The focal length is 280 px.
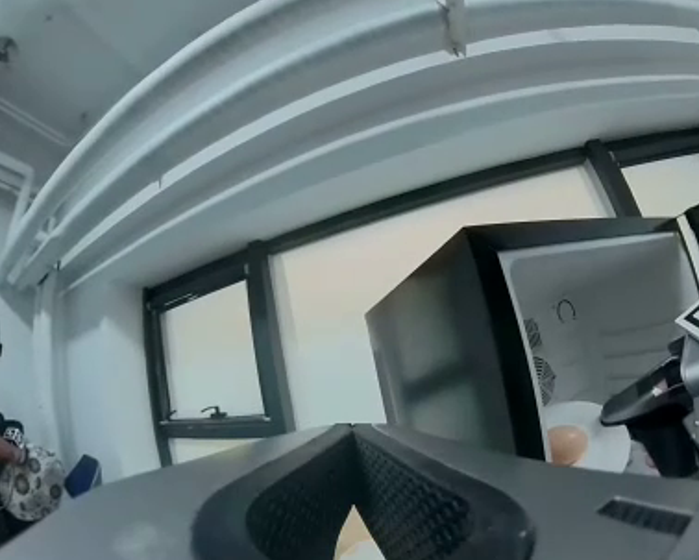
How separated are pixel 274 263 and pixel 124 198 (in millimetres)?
766

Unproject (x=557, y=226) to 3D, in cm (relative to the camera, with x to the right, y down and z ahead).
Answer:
(16.9, -4.5, 19.7)

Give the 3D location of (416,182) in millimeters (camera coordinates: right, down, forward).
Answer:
(281, -409, 1118)

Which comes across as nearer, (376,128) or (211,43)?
(211,43)

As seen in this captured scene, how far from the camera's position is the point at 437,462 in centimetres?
7.3

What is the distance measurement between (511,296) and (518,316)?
0.01 metres

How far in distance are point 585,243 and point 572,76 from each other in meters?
1.18

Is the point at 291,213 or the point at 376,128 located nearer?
the point at 376,128

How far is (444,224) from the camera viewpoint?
1.16 m

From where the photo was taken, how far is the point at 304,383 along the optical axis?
1205 millimetres

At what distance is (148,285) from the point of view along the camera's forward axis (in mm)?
1566

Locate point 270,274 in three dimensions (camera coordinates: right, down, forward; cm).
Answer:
(-38.6, -2.8, 134.5)

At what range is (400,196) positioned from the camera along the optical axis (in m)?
1.20

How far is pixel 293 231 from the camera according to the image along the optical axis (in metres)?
1.32

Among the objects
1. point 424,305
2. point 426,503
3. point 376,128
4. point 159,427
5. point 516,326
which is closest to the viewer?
point 426,503

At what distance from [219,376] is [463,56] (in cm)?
172.9

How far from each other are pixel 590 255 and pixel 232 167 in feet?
4.02

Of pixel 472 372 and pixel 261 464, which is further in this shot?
pixel 472 372

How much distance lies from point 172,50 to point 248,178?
51.82 inches

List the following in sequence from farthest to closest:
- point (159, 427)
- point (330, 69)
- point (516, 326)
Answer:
point (159, 427)
point (330, 69)
point (516, 326)

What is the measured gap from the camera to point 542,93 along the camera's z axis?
2.674 ft

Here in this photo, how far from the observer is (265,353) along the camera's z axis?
1220mm

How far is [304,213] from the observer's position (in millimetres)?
1196
